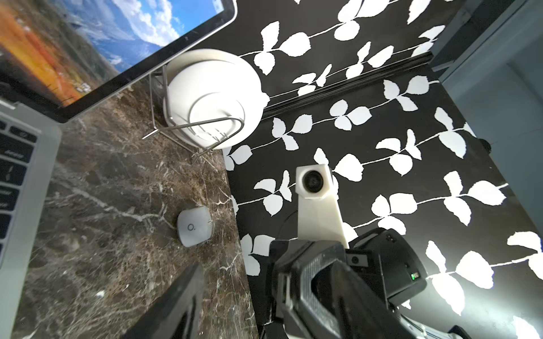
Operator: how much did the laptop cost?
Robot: can't tell from the photo
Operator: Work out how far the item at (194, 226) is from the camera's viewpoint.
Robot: 34.0 cm
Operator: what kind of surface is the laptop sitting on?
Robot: it's on a brown marble-patterned counter with pale veins.
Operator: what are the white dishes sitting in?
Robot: a metal wire rack
